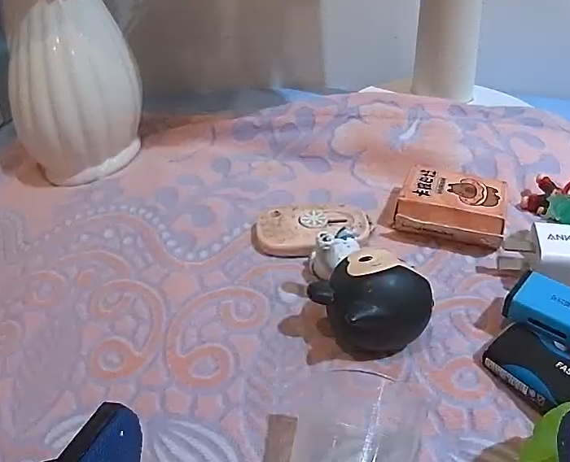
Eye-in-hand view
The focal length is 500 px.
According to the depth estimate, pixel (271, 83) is 18.2 inches from the camera.
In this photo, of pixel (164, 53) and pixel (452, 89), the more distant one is pixel (164, 53).
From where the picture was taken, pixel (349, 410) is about 6.4 inches away.
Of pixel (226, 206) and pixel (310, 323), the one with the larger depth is pixel (226, 206).
